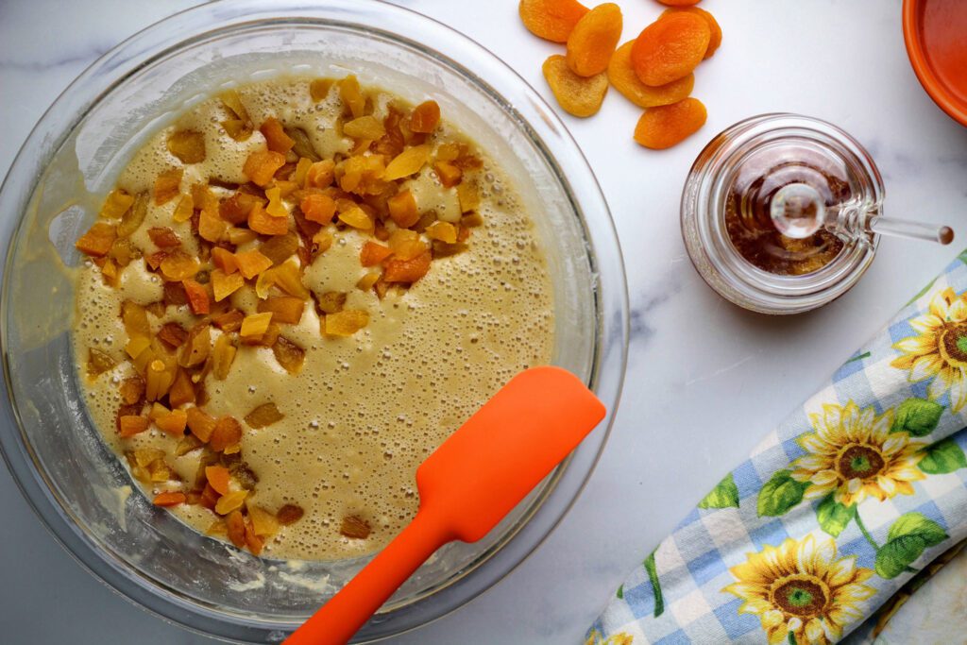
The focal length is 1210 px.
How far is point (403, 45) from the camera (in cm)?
51.7
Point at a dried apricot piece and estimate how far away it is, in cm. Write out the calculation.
Location: (670, 47)
Opposite edges: (636, 74), (705, 22)
Size in pixels = √((705 - 636)² + (74 - 22)²) = 86 px
Physical size ≈ 3.8 cm
Distance = focal length × physical size / size in pixels = 1210 × 3.8 / 86 = 53.5 cm
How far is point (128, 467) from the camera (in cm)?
53.7
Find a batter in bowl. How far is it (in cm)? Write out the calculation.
Location: (303, 313)
Opposite edges: (160, 506), (446, 123)
Size in pixels = √((446 - 160)² + (506 - 123)²) = 478 px
Physical size ≈ 20.5 cm
Distance = focal length × physical size / size in pixels = 1210 × 20.5 / 478 = 51.9 cm
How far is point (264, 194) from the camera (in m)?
0.519
